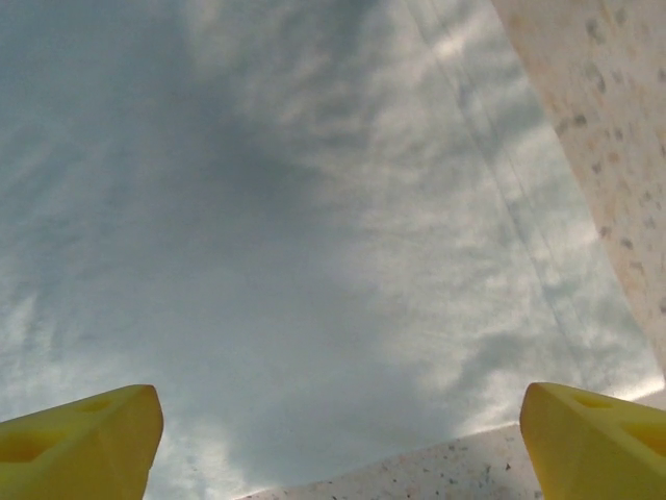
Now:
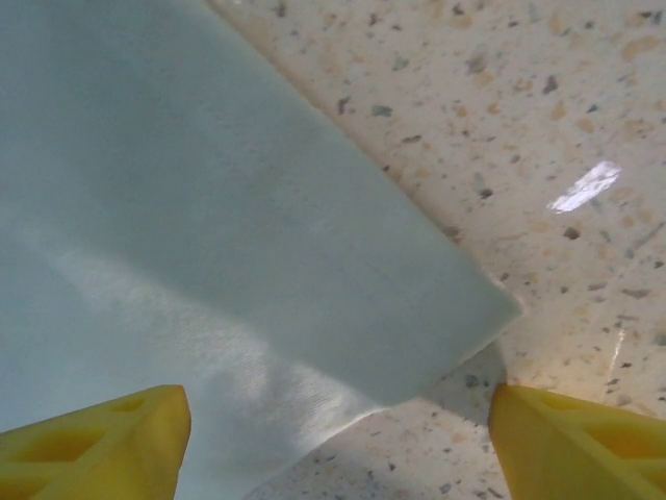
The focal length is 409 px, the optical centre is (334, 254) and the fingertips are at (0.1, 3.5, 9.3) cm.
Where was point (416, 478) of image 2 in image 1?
[521, 481]
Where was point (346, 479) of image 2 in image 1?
[466, 468]
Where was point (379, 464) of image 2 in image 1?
[499, 462]
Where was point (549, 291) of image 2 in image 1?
out of view
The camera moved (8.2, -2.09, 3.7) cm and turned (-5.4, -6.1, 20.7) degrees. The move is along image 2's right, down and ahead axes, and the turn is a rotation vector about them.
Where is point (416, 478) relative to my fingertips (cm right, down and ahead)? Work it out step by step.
Match in image 1: (521, 481)
Lens distortion: small
With the camera's turn undone = (521, 481) rotated by (5.4, 6.1, -20.7) degrees = (632, 358)
Parallax in x = 632 − 416 = 216 px
Pixels from centre = 632 − 334 = 298 px
Depth = (focal length × move right − pixels from centre × move ahead) / parallax = (409 × 8.2 − 298 × 3.7) / 216 = (3353.8 − 1102.6) / 216 = 2251.2 / 216 = 10.4 cm
Right of the camera = (x − centre x) × depth / focal length = (416 − 334) × 10.4 / 409 = 2.1 cm
Down from the camera = (y − centre y) × depth / focal length = (478 − 254) × 10.4 / 409 = 5.7 cm
From the fingertips = (right, down, depth) − fingertips = (2.1, 5.7, 10.4) − (0.1, 3.5, 9.3) = (2.0, 2.2, 1.1) cm
Between the fingers? no
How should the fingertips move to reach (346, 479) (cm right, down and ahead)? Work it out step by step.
Match in image 1: (466, 468)
Lens distortion: small
With the camera's turn undone = (466, 468) rotated by (5.4, 6.1, -20.7) degrees = (571, 363)
Parallax in x = 571 − 346 = 225 px
Pixels from centre = 571 − 334 = 237 px
Depth = (focal length × move right − pixels from centre × move ahead) / parallax = (409 × 8.2 − 237 × 3.7) / 225 = (3353.8 − 876.9) / 225 = 2476.9 / 225 = 11.0 cm
Right of the camera = (x − centre x) × depth / focal length = (346 − 334) × 11.0 / 409 = 0.3 cm
Down from the camera = (y − centre y) × depth / focal length = (479 − 254) × 11.0 / 409 = 6.1 cm
From the fingertips = (right, down, depth) − fingertips = (0.3, 6.1, 11.0) − (0.1, 3.5, 9.3) = (0.2, 2.6, 1.7) cm
Between the fingers? no
